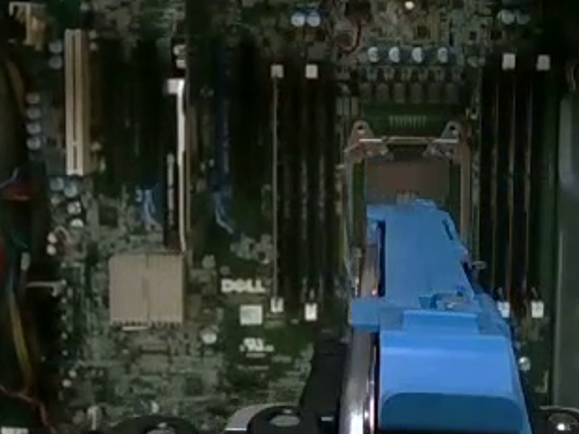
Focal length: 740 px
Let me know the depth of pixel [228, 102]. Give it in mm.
444 mm, roughly.
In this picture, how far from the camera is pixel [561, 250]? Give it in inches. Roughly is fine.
17 in.
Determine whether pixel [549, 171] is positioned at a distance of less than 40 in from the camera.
yep
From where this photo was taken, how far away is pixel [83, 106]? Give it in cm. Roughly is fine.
It's roughly 44 cm from the lens.
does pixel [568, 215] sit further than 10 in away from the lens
yep
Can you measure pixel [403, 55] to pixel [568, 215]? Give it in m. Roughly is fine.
Straight line: 0.14 m.
